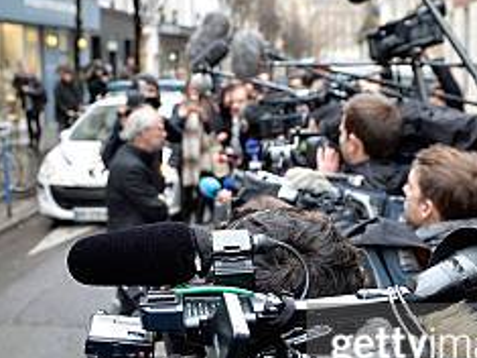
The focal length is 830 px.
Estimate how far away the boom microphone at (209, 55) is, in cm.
770.7
